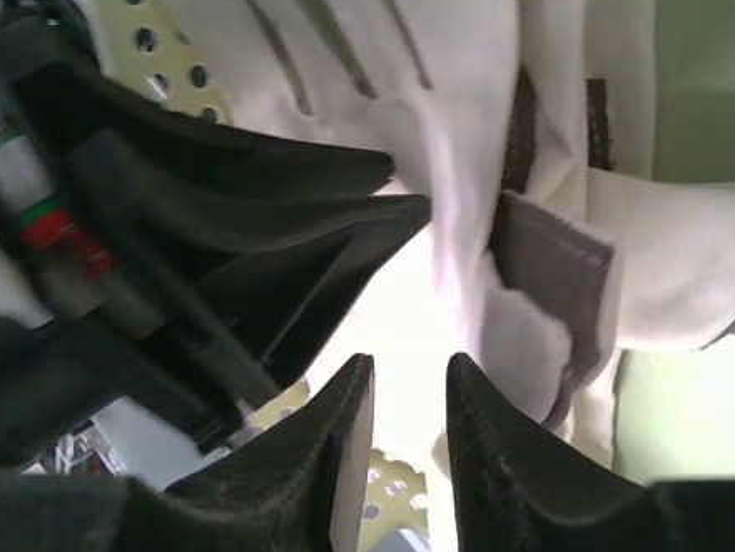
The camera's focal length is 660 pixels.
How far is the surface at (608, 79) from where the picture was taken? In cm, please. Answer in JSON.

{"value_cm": 17.8}

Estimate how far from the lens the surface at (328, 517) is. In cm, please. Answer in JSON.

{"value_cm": 8.8}

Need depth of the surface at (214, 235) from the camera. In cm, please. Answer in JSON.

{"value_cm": 14.3}

